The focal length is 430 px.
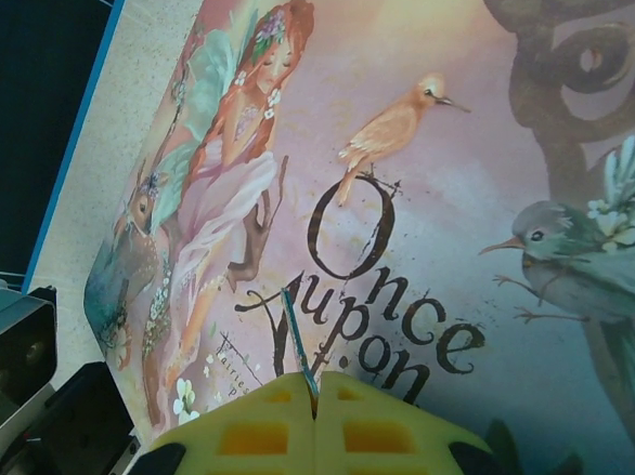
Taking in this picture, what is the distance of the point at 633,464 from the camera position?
63mm

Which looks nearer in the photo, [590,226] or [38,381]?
[590,226]

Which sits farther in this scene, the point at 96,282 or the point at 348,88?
the point at 96,282

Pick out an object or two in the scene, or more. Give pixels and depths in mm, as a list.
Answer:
- pink illustrated rectangular tin box [449,137]: 93 mm

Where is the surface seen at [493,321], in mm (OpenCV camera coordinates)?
(32, 15, 77)

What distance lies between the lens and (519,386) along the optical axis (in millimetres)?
72

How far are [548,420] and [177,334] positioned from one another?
0.123 metres

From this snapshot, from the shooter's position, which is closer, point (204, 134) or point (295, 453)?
point (295, 453)

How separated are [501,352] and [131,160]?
426 mm

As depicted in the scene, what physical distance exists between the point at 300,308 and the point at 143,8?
514 mm

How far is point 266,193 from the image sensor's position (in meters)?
0.132

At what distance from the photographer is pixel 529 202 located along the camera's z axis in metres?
0.077

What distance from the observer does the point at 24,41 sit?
0.554 meters

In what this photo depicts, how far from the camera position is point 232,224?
0.465ft

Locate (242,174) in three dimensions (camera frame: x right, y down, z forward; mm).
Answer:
(-26, -21, 143)

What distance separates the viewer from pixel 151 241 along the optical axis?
0.589ft

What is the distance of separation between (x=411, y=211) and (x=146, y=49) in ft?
1.514

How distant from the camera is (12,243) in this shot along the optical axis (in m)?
0.630
